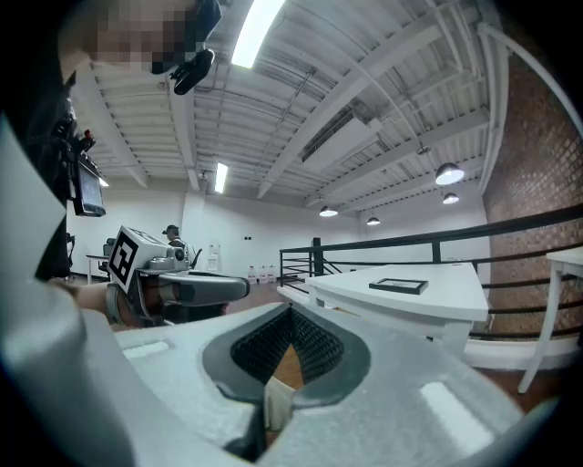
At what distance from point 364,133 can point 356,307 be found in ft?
8.11

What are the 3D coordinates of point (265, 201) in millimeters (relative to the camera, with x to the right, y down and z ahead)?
(-912, -1127, 4549)

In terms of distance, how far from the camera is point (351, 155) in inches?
92.88

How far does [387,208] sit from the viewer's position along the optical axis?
18.082ft

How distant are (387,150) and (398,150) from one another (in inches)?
10.59

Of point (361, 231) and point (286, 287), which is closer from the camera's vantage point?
point (286, 287)

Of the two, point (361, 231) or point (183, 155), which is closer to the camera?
point (183, 155)

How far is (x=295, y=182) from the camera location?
4.15 meters

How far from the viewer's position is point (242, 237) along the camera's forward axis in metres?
4.05

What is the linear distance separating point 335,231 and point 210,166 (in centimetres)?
504.2

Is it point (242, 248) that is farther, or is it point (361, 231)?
point (361, 231)

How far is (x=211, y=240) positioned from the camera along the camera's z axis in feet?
11.74

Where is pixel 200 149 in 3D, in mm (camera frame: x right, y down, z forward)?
(-1966, -1831, 2363)

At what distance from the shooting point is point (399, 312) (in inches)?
9.99

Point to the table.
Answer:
(427,306)

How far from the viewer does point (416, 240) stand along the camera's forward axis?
90.1cm

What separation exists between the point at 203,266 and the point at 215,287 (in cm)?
409.6

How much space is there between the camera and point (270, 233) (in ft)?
14.65
